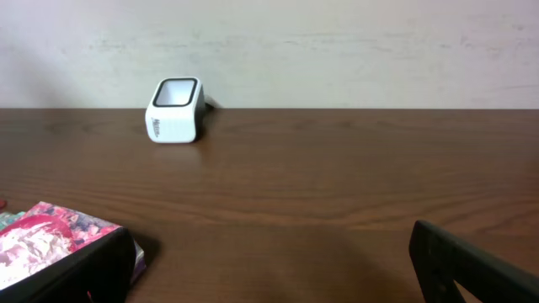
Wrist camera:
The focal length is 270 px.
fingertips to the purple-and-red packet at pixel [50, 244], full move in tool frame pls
Left by 7.1 inches, then down by 3.7 inches, then forward by 3.9 inches
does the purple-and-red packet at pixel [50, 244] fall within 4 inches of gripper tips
No
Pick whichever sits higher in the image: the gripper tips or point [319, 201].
Point [319, 201]
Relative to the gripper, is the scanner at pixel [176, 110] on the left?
Yes
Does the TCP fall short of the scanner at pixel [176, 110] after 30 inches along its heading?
No
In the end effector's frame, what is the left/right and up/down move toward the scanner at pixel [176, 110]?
Left by 6.2 inches, then down by 2.3 inches
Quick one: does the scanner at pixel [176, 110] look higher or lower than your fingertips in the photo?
Higher
